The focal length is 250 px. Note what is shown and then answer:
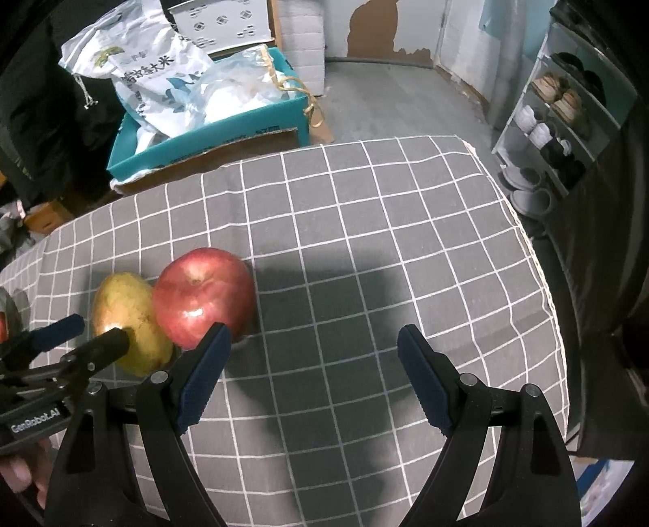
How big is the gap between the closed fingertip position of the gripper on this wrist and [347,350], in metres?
0.062

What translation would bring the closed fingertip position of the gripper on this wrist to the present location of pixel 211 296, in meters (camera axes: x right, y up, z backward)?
(-0.060, 0.016, -0.007)

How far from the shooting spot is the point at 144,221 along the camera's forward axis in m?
0.212

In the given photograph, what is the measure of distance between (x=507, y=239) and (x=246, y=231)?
24.1 centimetres

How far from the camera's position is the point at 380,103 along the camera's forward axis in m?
0.907

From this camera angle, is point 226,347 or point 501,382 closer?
point 226,347

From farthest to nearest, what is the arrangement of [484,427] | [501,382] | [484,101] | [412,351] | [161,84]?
1. [484,101]
2. [161,84]
3. [501,382]
4. [412,351]
5. [484,427]

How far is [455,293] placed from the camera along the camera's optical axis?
180mm

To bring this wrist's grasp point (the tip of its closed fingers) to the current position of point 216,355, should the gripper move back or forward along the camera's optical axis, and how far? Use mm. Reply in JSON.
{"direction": "back", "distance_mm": 36}

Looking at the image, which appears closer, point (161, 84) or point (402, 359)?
point (402, 359)

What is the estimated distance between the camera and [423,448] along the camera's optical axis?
0.137 meters

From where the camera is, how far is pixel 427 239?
0.203m

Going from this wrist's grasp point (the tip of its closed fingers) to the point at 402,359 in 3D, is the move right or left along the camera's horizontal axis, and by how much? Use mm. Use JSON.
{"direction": "right", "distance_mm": 39}

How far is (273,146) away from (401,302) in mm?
325

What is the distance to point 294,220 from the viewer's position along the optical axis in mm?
217

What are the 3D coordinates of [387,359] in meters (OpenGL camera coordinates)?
(0.055, -0.073, -0.172)

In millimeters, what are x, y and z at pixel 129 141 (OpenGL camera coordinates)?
(-364, 238, -351)

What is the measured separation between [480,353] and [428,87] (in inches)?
55.09

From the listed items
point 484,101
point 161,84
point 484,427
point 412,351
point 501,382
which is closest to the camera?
point 484,427

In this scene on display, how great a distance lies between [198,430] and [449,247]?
0.262m

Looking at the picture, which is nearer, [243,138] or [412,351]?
[412,351]

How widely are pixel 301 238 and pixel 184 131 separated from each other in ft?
1.043

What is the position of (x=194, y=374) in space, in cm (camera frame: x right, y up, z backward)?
(-4.1, -3.9, -7.3)

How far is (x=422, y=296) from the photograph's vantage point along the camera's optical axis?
0.187m

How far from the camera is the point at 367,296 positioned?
19.3 cm

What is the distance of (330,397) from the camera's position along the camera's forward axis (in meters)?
0.164

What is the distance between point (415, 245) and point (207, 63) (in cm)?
52.1
